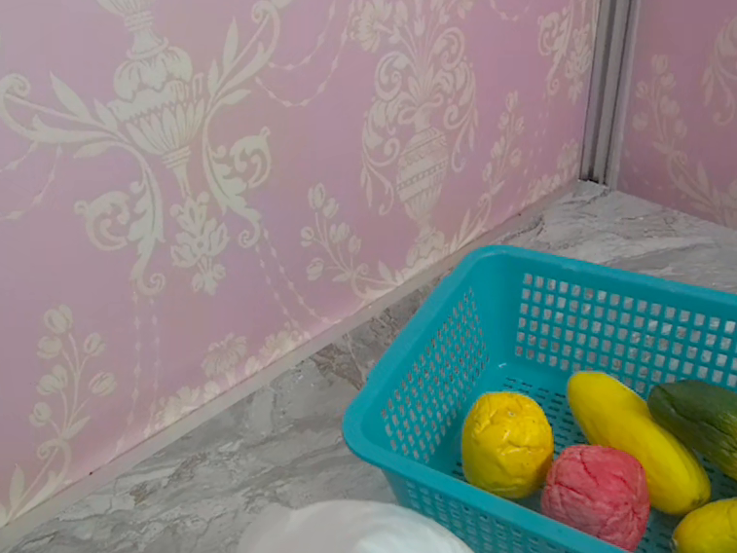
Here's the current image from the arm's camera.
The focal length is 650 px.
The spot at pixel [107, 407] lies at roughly 594 millimetres from the camera.
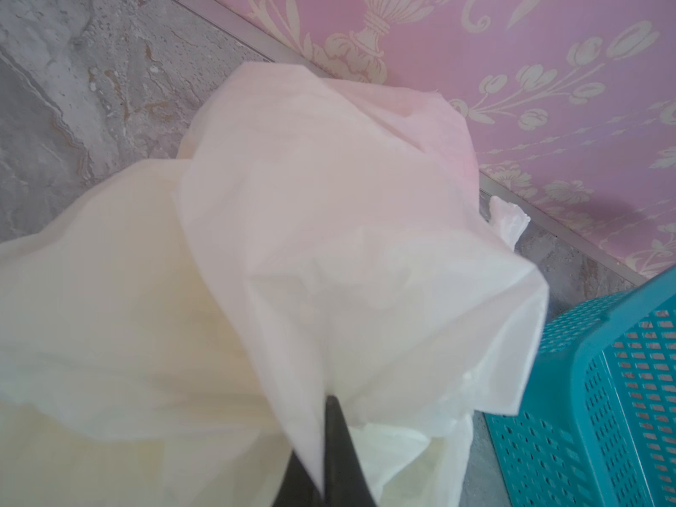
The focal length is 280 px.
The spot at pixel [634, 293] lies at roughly 219 millimetres from the camera.
